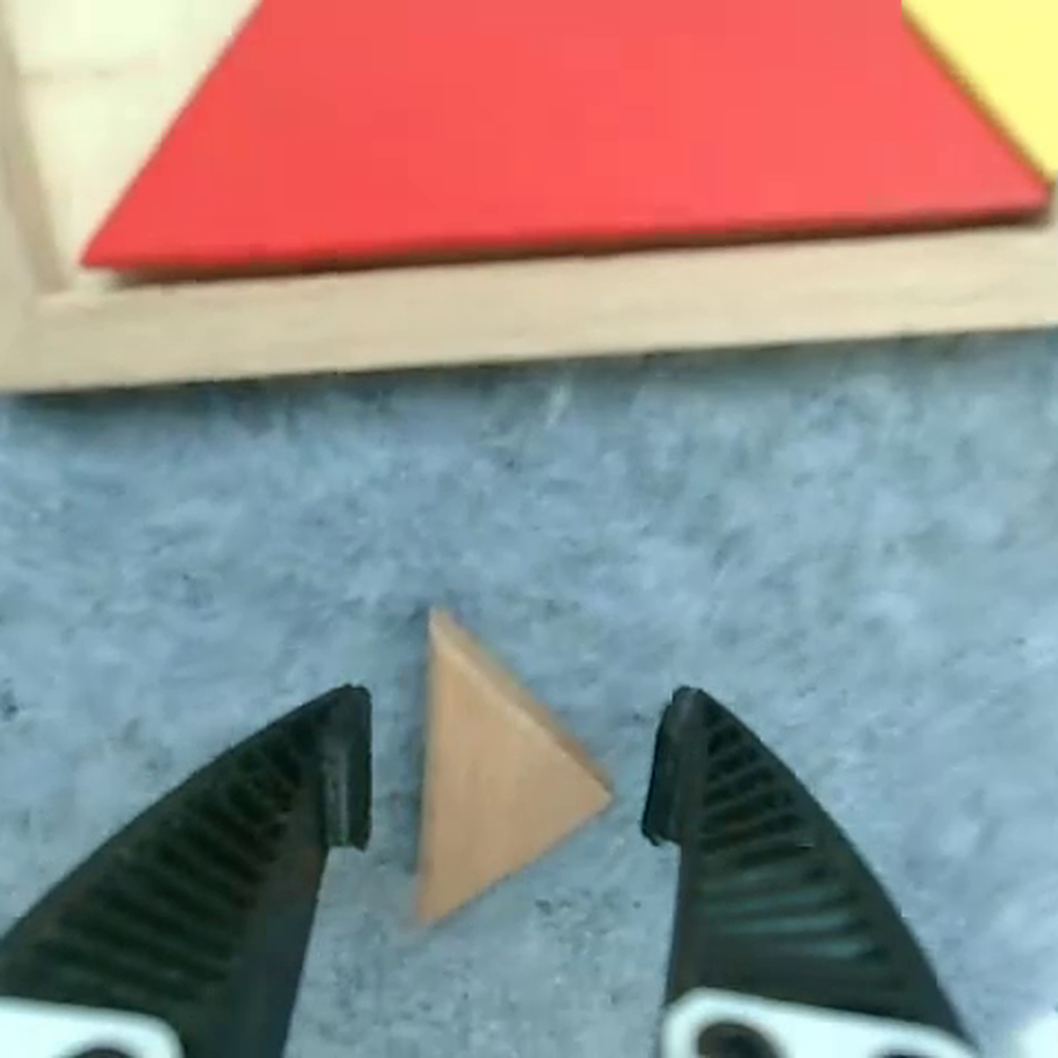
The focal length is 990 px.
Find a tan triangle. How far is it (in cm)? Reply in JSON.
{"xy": [497, 772], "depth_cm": 12.9}
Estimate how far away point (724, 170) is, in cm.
9.6
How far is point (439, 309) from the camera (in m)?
0.104
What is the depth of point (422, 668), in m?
0.128
